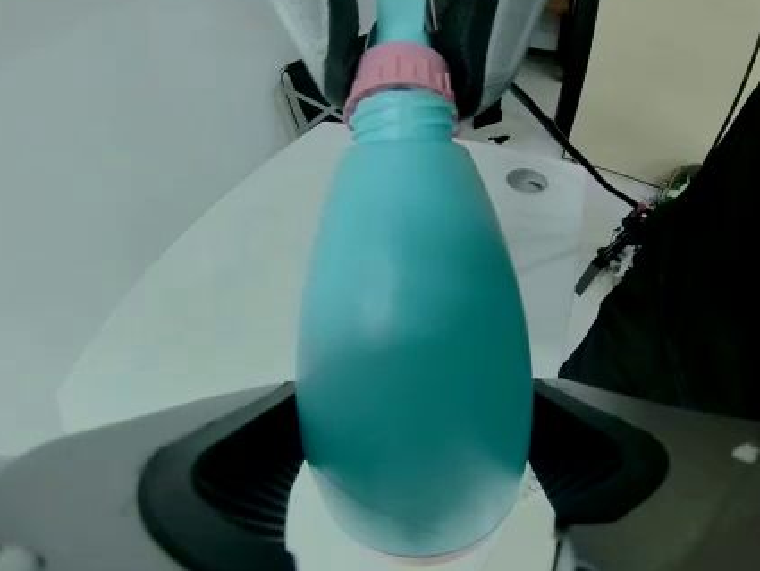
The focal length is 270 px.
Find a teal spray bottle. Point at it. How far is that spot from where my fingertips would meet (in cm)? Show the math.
Where the fingertips would meet: pixel (434, 379), depth ≈ 11.0 cm
Teal spray bottle: pixel (413, 362), depth ≈ 5.4 cm
Ahead = object depth - fingertip depth = 5.4 - 11.0 = -5.6 cm
Right of the fingertips ≈ -0.8 cm
Down from the fingertips ≈ -3.1 cm
Total distance = √(ahead² + right² + down²) = √((-5.6)² + (-0.8)² + (-3.1)²) = 6.5 cm
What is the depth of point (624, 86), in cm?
118.9
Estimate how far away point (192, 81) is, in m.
0.742
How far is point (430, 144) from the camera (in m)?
0.061
